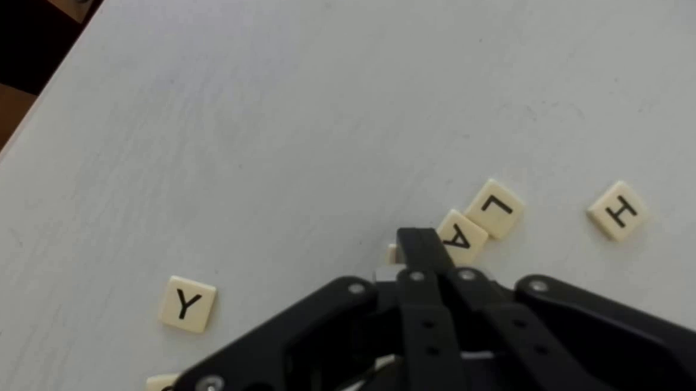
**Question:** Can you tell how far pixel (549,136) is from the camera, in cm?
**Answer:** 18.4

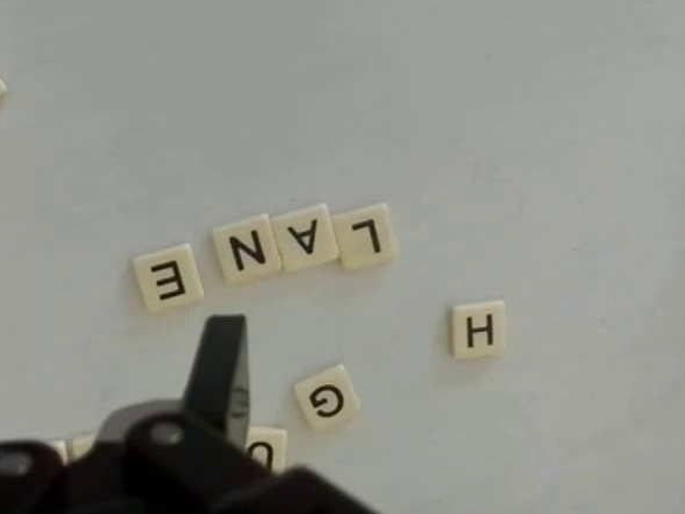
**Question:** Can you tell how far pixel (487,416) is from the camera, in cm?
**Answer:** 30.8

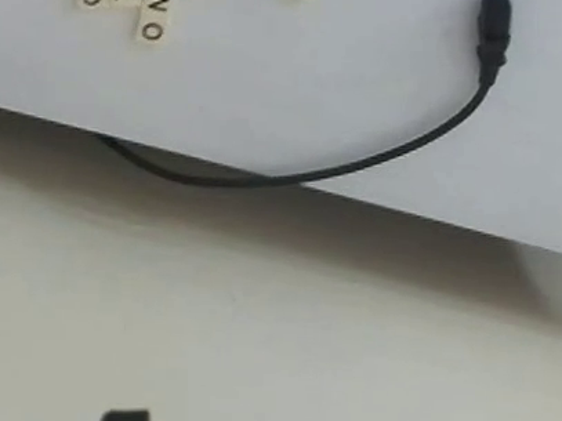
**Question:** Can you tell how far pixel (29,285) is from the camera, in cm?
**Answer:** 61.2

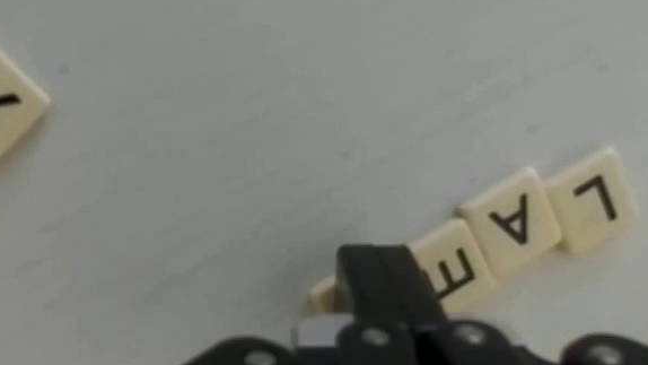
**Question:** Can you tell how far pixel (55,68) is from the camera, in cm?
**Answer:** 15.3

